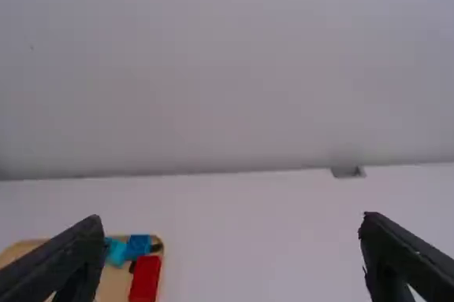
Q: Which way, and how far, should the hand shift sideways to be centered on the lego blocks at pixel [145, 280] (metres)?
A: 0.124 metres left
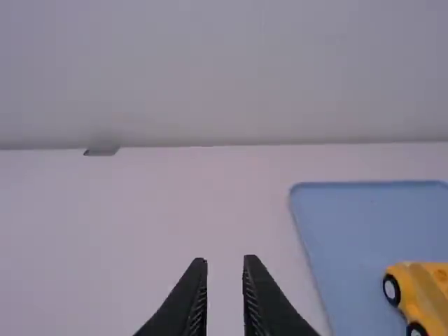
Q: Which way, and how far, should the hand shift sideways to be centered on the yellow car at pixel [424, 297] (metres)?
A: 0.174 metres right
